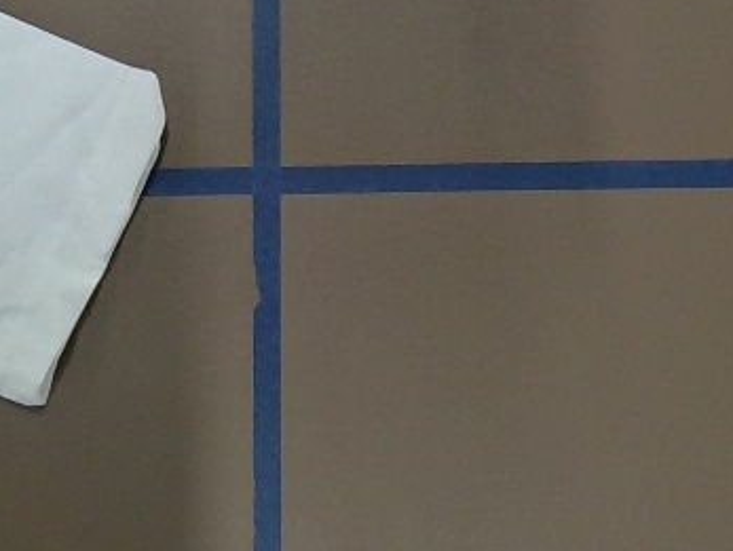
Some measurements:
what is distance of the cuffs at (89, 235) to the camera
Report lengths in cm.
Around 34.5 cm
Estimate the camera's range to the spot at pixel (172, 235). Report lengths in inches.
Around 13.8 in
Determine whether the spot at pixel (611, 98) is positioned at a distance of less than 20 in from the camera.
Yes
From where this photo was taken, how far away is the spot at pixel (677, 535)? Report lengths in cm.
Around 35.5 cm
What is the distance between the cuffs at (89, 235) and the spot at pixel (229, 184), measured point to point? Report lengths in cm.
Around 5.4 cm
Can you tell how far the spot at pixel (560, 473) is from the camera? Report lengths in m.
Around 0.354 m
